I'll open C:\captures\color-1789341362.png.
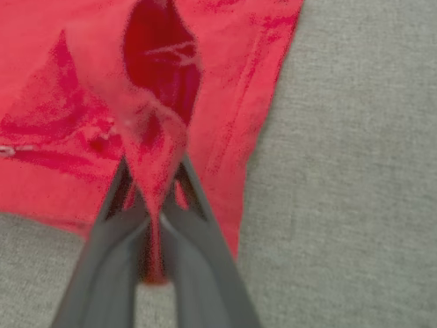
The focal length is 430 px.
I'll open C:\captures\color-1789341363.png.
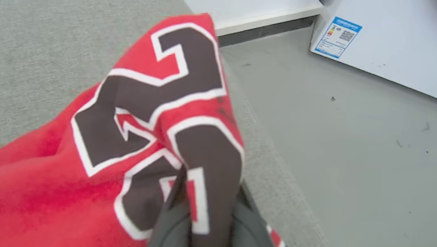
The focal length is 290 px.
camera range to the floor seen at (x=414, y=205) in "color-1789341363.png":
63.0 cm
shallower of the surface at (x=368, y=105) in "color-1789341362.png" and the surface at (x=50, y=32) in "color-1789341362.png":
the surface at (x=368, y=105) in "color-1789341362.png"
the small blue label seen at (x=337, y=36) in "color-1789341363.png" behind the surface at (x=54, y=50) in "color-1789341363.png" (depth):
52.3 cm
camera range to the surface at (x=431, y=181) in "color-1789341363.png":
66.9 cm
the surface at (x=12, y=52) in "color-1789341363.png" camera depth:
23.1 cm
